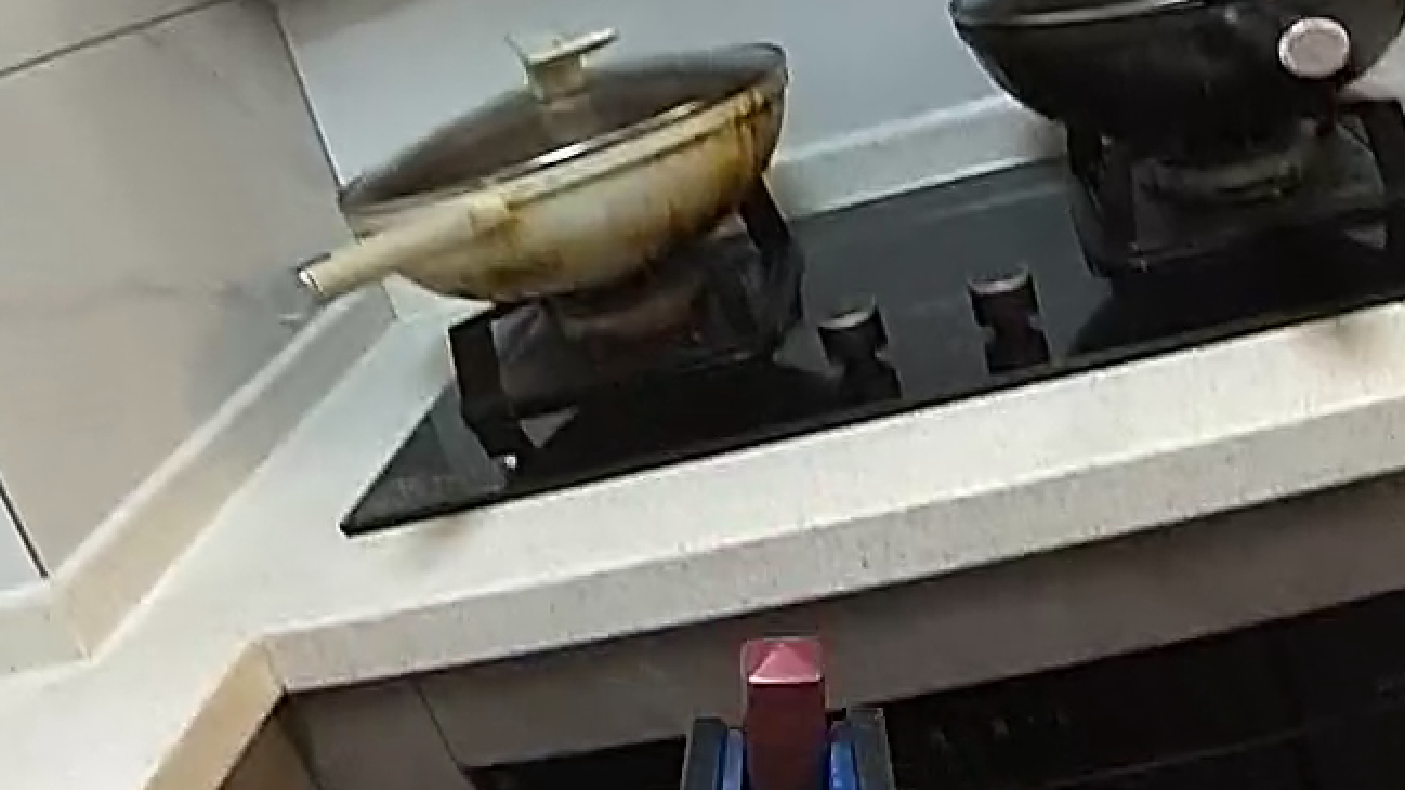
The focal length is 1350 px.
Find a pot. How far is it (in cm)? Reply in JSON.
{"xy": [570, 182], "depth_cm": 78.0}
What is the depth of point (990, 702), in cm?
70.9
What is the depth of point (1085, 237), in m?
0.88
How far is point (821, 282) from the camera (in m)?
0.98
